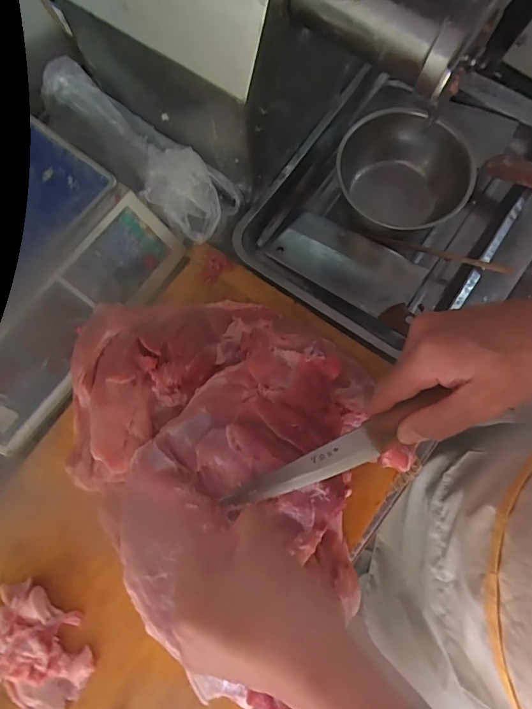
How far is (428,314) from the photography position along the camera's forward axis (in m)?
0.304

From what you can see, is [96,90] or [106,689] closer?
[106,689]

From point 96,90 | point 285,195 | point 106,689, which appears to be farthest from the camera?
point 285,195

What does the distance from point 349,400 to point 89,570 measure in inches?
13.34

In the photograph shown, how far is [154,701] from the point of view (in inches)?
17.20

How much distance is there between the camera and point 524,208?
0.562 meters

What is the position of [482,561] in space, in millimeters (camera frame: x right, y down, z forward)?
(219, 210, 432)

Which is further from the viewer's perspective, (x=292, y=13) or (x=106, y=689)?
(x=106, y=689)

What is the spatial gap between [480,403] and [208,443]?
22.0 cm

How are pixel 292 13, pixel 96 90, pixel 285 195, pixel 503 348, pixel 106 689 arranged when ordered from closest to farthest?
pixel 503 348 < pixel 292 13 < pixel 106 689 < pixel 96 90 < pixel 285 195

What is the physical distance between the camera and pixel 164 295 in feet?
1.757

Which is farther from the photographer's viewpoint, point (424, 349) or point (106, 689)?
point (106, 689)

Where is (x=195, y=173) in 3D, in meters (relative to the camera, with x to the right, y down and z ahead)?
(-0.082, -0.212, 0.499)

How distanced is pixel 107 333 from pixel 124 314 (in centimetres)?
2.9

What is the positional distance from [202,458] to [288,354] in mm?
128

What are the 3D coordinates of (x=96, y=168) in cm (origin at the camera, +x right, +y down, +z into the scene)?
(-19.3, -21.1, 48.5)

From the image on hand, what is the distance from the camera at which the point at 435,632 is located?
21.71 inches

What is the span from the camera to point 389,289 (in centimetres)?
56.6

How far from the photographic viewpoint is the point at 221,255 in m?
0.530

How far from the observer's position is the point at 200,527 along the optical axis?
34.5 cm

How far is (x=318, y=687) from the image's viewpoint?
0.225 metres

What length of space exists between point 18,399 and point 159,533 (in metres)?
0.261

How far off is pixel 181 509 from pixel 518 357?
0.275m
